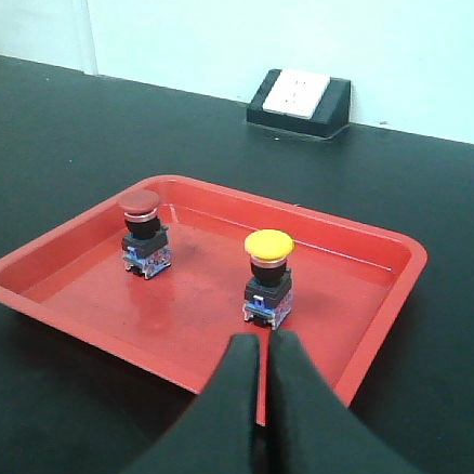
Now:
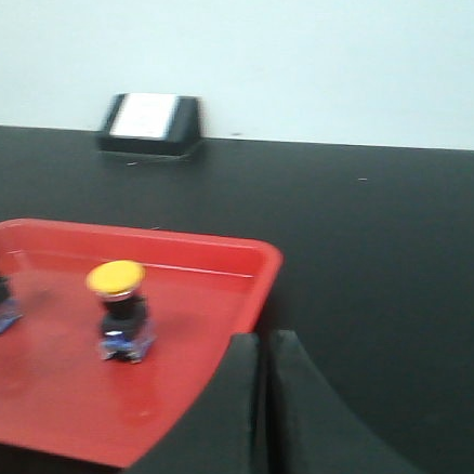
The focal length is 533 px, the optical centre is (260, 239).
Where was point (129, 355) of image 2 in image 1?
[269, 321]
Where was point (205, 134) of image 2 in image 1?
[352, 119]
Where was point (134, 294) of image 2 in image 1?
[283, 265]
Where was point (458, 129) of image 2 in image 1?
out of view
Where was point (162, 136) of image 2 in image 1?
[309, 116]
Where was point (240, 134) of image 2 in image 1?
[388, 124]
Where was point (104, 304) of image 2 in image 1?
[252, 268]
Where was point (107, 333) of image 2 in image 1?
[253, 297]
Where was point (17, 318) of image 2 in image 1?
[167, 266]
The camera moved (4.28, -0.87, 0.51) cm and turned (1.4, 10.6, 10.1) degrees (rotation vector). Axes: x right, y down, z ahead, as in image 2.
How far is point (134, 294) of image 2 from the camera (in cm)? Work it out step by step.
In image 1: (283, 265)
Lens distortion: small
With the camera's turn undone = (283, 265) rotated by (-1.4, -10.6, -10.1) degrees = (190, 283)
Parallax in x = 190 - 134 = 56 px
Pixels from centre = 190 - 260 = -70 px
Depth = (focal length × move right - pixels from centre × move ahead) / parallax = (533 × 4.28 - (-70) × 0.51) / 56 = (2281.24 - (-35.7)) / 56 = 2316.94 / 56 = 41.4 cm
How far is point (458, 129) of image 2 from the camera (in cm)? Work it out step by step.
In image 1: out of view, so can't triangulate
Depth ≈ 78.5 cm
